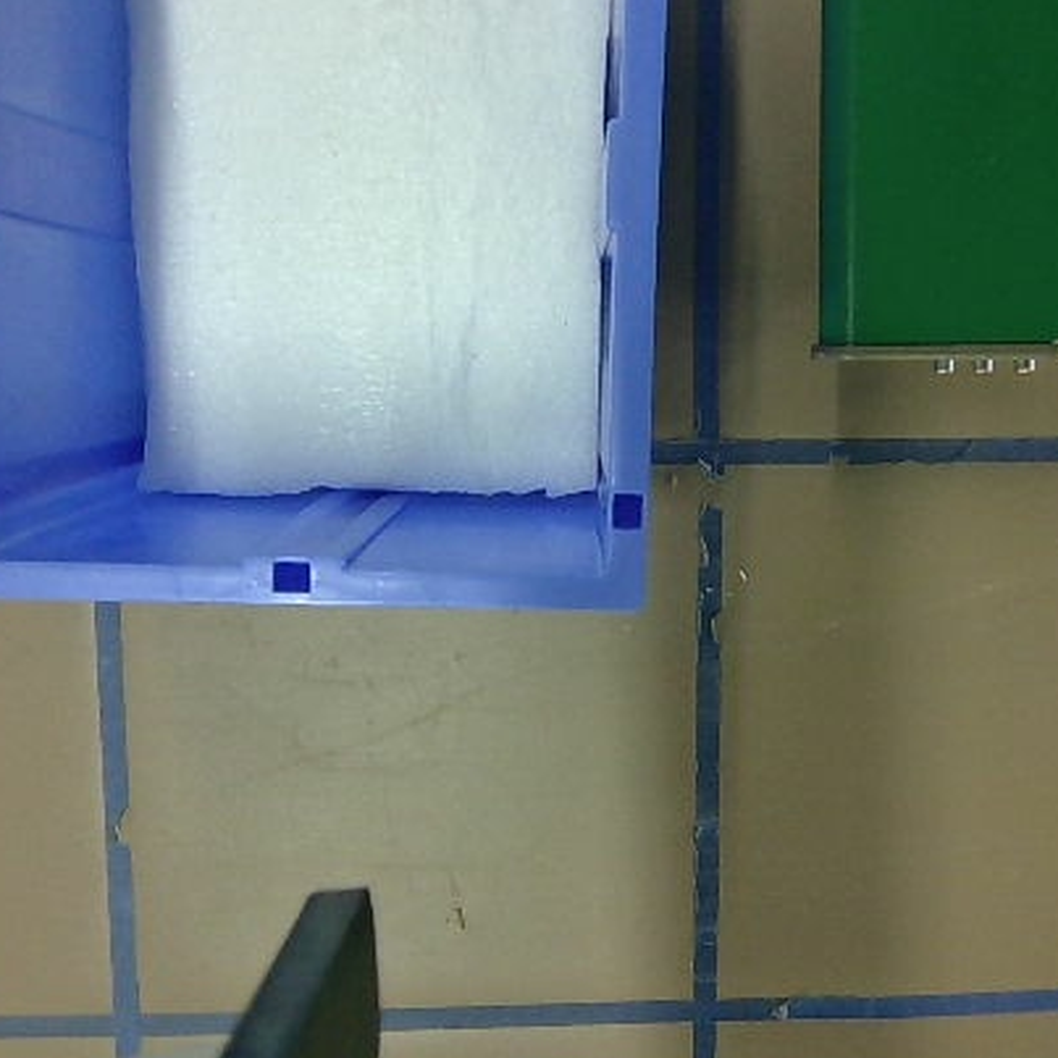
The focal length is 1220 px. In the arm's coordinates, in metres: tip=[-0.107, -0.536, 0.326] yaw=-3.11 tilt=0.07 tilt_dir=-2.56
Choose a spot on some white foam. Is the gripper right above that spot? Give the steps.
White foam: pixel (368, 19)
Going straight down, the gripper lands at: (630, 558)
Offset right in the picture: about -0.091 m
Offset up in the picture: about 0.201 m
Picture right, in the arm's axes = (cos(yaw), sin(yaw)) = (cos(-3.11), sin(-3.11)) = (-1.000, -0.032)
Picture up, in the arm's axes = (-sin(yaw), cos(yaw)) = (0.032, -1.000)
Move = offset right * picture right + offset up * picture up = -0.091 * (-1.000, -0.032) + 0.201 * (0.032, -1.000) = (0.097, -0.198) m
New position = tip + move = (-0.107, -0.536) + (0.097, -0.198) = (-0.010, -0.734) m
Distance to move = sqrt(0.097^2 + (-0.198)^2) = 0.220 m
Lined up (within 0.02 m)? 0.220 >= 0.02, so no
